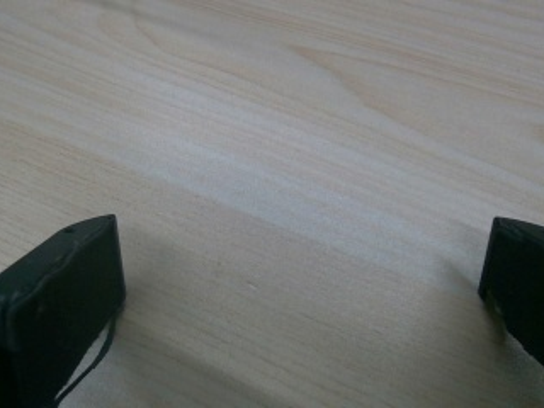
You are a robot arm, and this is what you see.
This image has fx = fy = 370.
how far is the point at x=104, y=191 from the point at x=344, y=121 in real life
(in metres) Tell me briefly. roughly 0.080 m
The point at x=209, y=311 is how far from the point at x=119, y=226? (in metres) Tell me briefly. Just about 0.037 m.
Find the distance between the point at x=344, y=121 and the camera. (in metres) Tell me briefly. 0.125 m.
Does the point at x=104, y=191 appear closer to the camera than the point at x=422, y=77 in this picture? Write 1 for yes and 0 for no. 1
Quick one: the point at x=323, y=250 nearer the lens than the point at x=53, y=247? Write 1 for yes and 0 for no. 0
How far away from the viewer does the point at x=119, y=226 sit? (in metres) Tell me briefly. 0.106 m.
